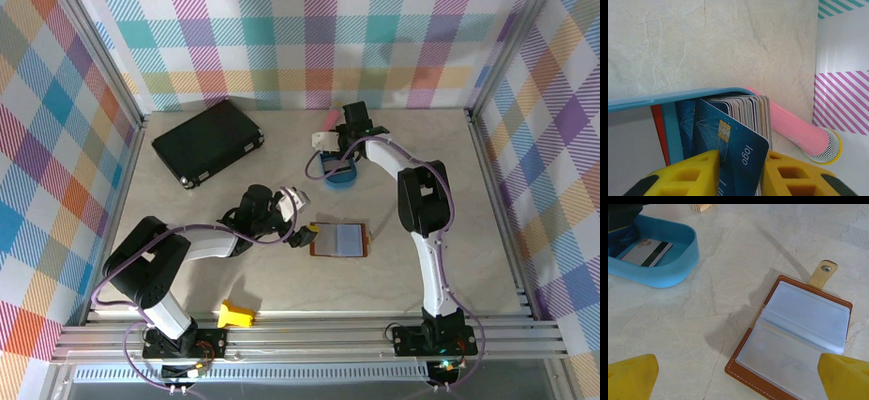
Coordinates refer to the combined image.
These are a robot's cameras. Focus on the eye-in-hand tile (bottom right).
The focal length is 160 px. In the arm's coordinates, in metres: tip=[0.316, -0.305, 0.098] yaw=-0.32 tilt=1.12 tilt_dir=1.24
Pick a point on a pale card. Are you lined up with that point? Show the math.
Pale card: pixel (647, 251)
Where the gripper would land if lowered vertically: (735, 388)
Offset right in the image ≈ -0.144 m
Offset up in the image ≈ 0.196 m
Image right, in the arm's axes = (cos(yaw), sin(yaw)) = (cos(-0.32), sin(-0.32)) = (0.949, -0.315)
Image up, in the arm's axes = (-sin(yaw), cos(yaw)) = (0.315, 0.949)
Move = offset right × image right + offset up × image up = -0.144 × (0.949, -0.315) + 0.196 × (0.315, 0.949) = (-0.075, 0.231) m
Target = tip + move = (0.316, -0.305) + (-0.075, 0.231) = (0.241, -0.074) m
Distance to move = √((-0.075)² + 0.231²) = 0.243 m
Lined up (within 0.02 m)? 0.243 ≥ 0.02, so no
